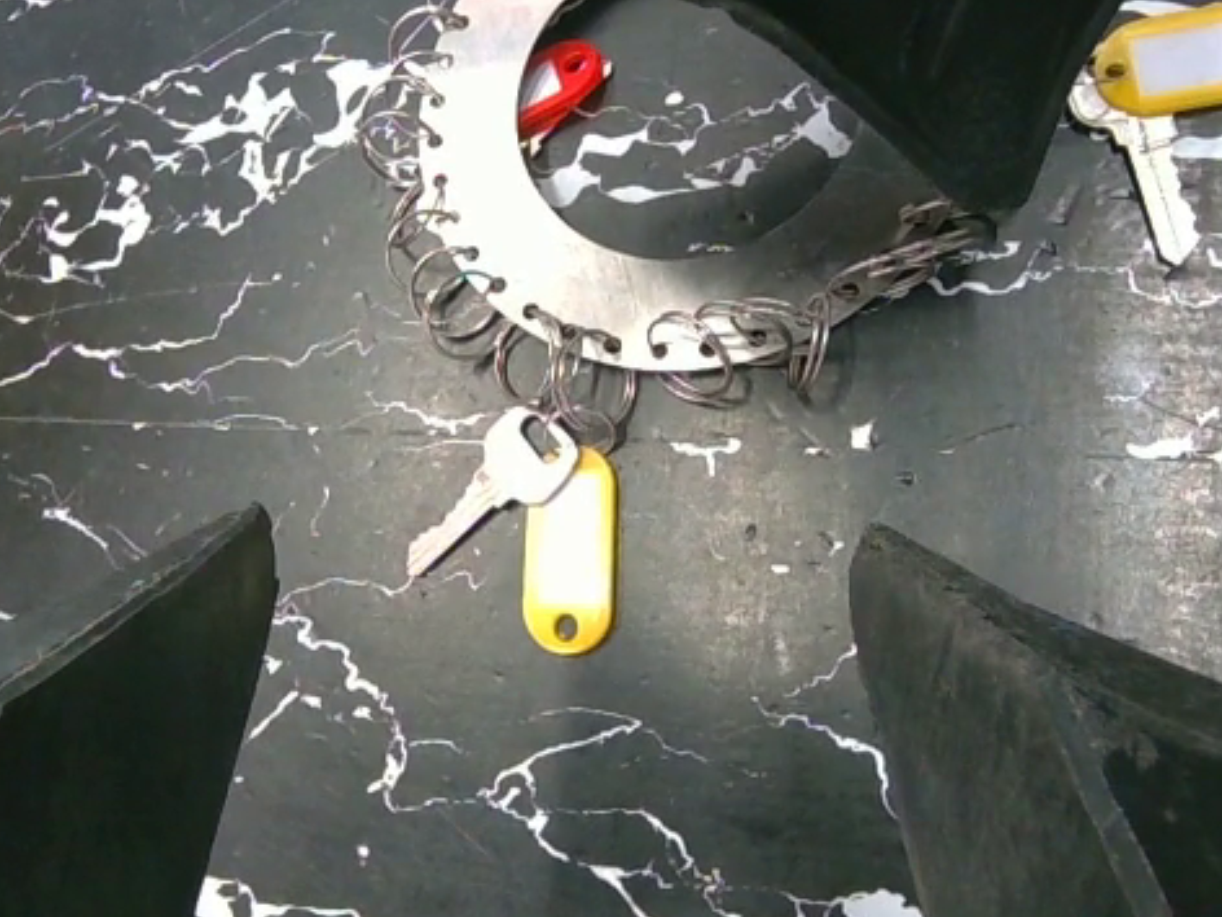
object width the red tag near <563, 84>: 2.8 cm
depth of the yellow tag near <1218, 53>: 21.2 cm
estimated 3D distance, the red tag near <563, 84> to the yellow tag near <1218, 53>: 14.8 cm
the red tag near <563, 84> distance to camera: 26.4 cm
